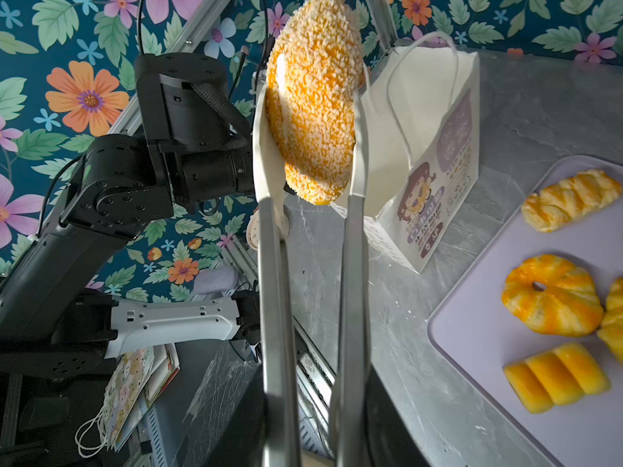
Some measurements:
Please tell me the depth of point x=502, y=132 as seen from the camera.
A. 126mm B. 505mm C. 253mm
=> B. 505mm
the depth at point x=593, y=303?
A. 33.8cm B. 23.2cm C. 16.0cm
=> A. 33.8cm
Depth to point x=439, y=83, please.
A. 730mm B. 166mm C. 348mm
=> C. 348mm
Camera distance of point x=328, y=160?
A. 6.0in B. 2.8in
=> A. 6.0in
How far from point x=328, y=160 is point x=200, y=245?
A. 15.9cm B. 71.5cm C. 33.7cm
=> B. 71.5cm
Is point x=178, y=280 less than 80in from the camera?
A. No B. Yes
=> B. Yes
